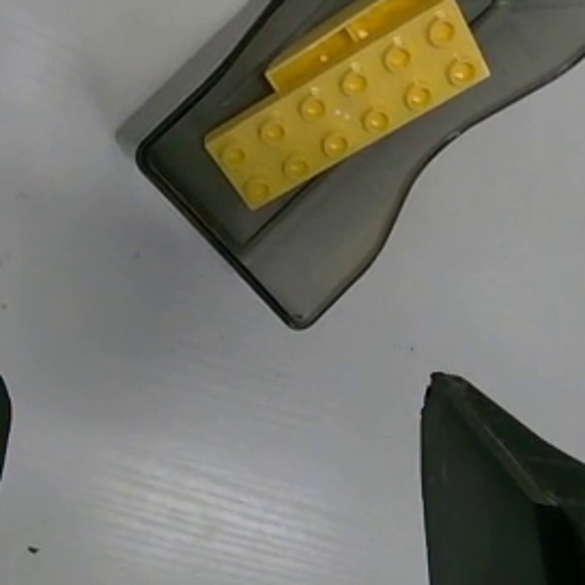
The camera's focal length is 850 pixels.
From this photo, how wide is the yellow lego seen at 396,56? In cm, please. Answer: Somewhere near 4.2 cm.
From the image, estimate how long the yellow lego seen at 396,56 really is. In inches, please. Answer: Around 3.7 in, longest side.
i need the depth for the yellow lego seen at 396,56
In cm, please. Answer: It's 27.9 cm away.
